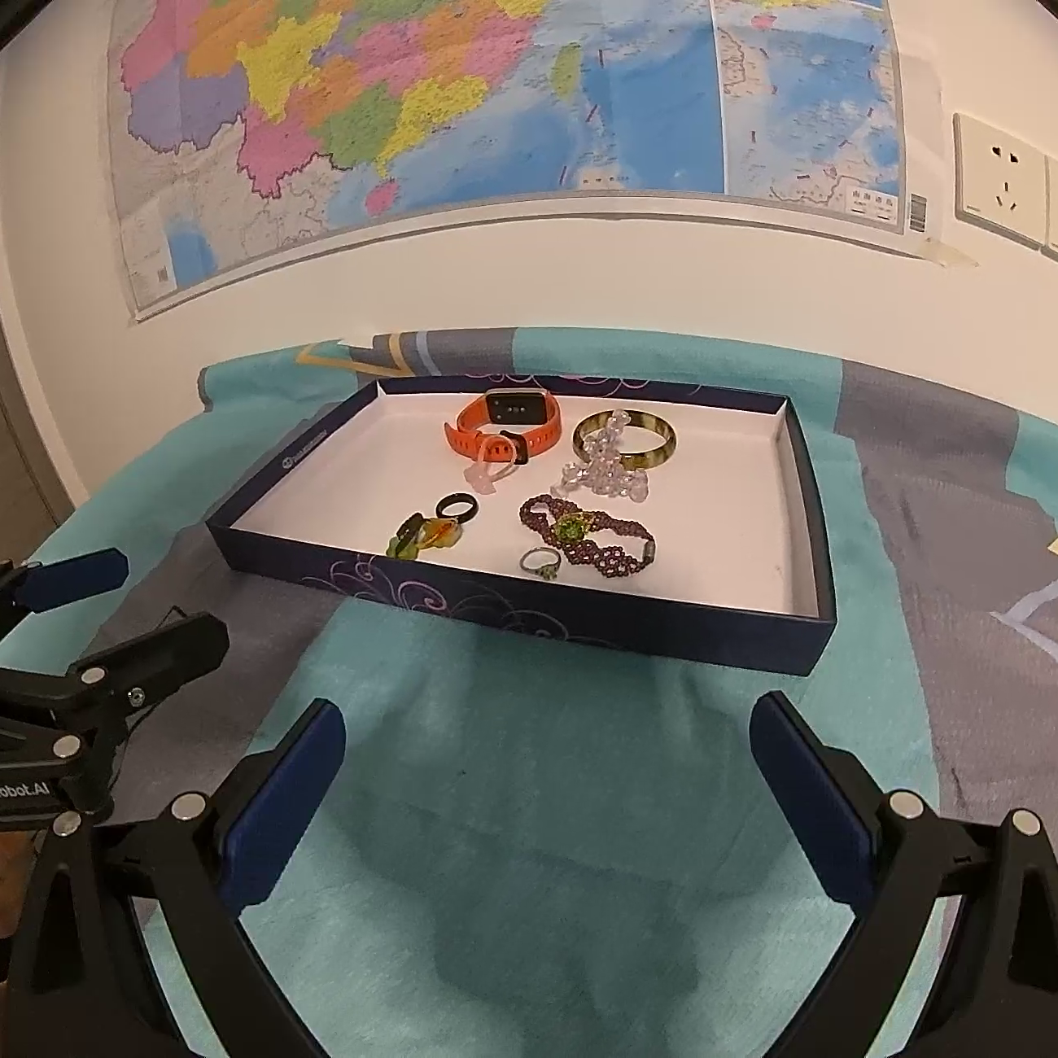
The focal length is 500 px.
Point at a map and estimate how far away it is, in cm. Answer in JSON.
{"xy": [223, 192], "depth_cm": 34.1}
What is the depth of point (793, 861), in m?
0.12
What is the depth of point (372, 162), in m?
0.30
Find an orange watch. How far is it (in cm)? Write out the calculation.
Location: (535, 409)
Edge pixels: (444, 426), (561, 426)
Size in pixels = 561 - 444 = 117 px
Actual size: about 7.3 cm
Depth = focal length * actual size / size in pixels = 500 * 7.3 / 117 = 31.2 cm
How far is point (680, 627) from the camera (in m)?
0.17
